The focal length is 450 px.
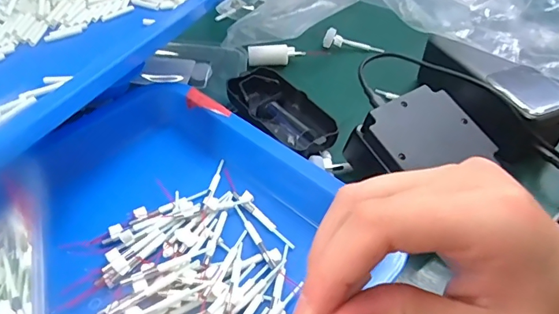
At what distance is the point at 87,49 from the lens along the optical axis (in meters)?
0.353

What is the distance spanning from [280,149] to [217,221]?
72 millimetres

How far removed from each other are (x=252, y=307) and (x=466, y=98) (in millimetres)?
245

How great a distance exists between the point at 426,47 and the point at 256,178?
203 millimetres

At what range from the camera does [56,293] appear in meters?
0.284

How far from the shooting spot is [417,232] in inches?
5.46

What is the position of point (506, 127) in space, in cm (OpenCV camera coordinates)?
(18.1, -2.4, 37.1)

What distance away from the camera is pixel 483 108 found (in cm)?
37.8

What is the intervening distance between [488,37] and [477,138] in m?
0.138

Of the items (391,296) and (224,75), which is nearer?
(391,296)

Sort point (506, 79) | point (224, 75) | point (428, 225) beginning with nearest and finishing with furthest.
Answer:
1. point (428, 225)
2. point (506, 79)
3. point (224, 75)

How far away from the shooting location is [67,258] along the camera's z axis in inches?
11.93

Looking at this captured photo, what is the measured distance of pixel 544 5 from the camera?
1.235ft

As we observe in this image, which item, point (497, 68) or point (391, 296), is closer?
point (391, 296)

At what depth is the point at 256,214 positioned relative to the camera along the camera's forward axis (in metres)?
0.333

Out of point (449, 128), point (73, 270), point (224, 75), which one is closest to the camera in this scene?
point (73, 270)

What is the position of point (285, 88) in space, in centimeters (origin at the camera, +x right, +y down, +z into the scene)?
(0.5, -6.2, 40.7)

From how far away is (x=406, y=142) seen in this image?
315mm

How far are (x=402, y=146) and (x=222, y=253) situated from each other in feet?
0.466

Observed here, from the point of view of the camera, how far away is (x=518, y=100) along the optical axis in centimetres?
37.4

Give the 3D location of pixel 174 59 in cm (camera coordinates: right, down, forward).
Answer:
(-10.6, -9.8, 45.4)

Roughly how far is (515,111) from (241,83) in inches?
8.87

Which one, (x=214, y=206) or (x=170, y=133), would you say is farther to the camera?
(x=170, y=133)
